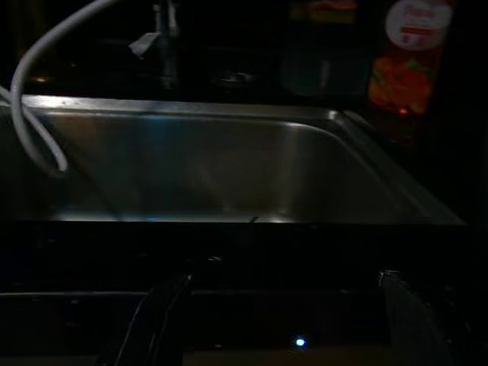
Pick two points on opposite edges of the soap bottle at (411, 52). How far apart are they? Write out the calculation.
Actual span ≈ 7.5 cm
Endpoints: (385, 46), (439, 60)
Apparent span = √((439 − 385)² + (60 − 46)²) = 56 px
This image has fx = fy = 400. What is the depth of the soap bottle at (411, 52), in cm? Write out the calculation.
Depth = focal length × actual span ÷ apparent span = 400 × 7.5 ÷ 56 = 53.6 cm
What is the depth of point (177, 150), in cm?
64.4
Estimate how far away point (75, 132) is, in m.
0.61
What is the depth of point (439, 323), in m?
0.08
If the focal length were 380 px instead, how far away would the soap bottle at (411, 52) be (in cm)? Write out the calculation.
Depth = focal length × actual span ÷ apparent span = 380 × 7.5 ÷ 56 = 50.9 cm
